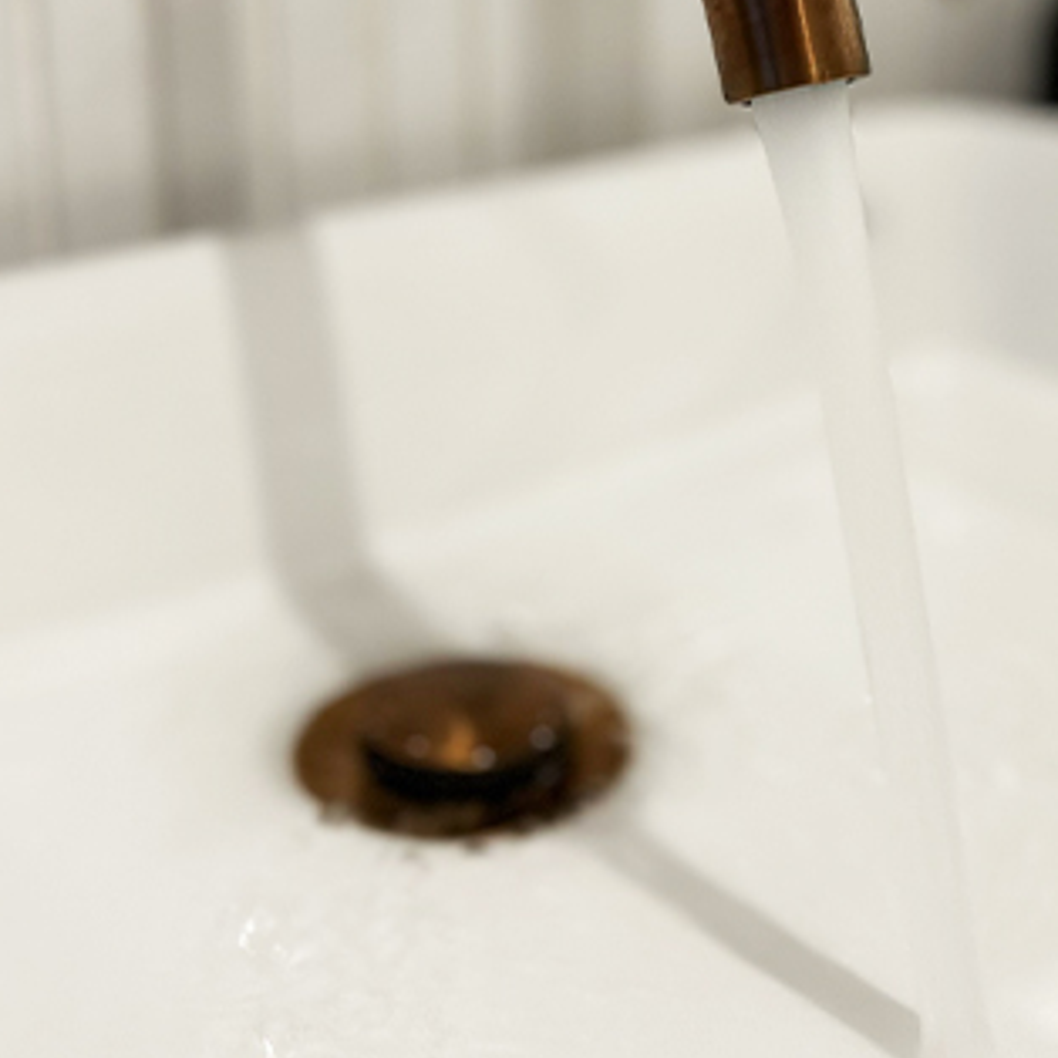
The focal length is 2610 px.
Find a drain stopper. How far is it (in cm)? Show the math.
Pixel: (463, 749)
Opposite edges: (298, 759), (628, 736)
Apparent span = √((628 - 298)² + (759 - 736)²) = 331 px
True span ≈ 7.5 cm
Distance from the camera = focal length · true span / apparent span = 2610 · 7.5 / 331 = 59.1 cm
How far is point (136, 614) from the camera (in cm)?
63.8
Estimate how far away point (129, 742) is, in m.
0.597
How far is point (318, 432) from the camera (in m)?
0.665
